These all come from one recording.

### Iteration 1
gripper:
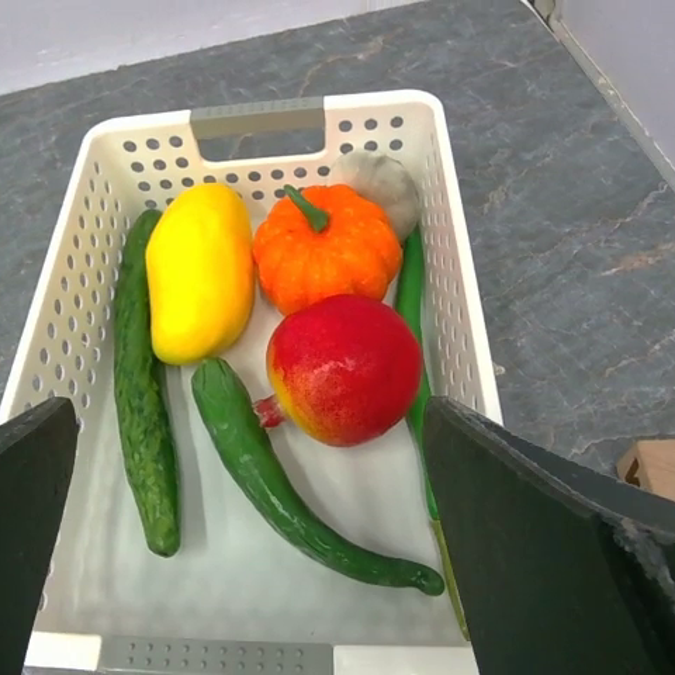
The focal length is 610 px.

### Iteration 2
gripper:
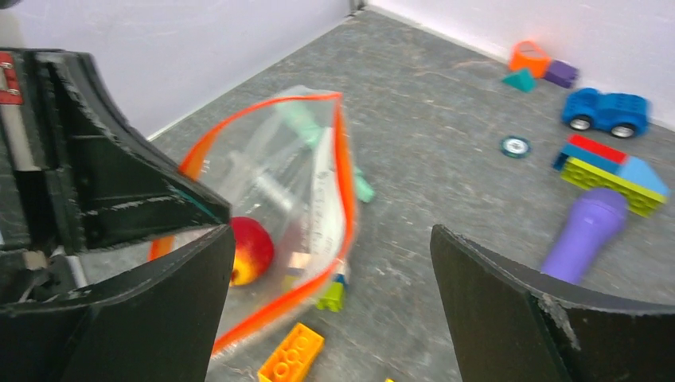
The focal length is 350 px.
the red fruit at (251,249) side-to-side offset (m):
left by 0.087
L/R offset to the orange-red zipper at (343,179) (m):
right by 0.007
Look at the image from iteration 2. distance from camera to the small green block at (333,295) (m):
0.360
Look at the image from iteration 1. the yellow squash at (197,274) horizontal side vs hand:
left
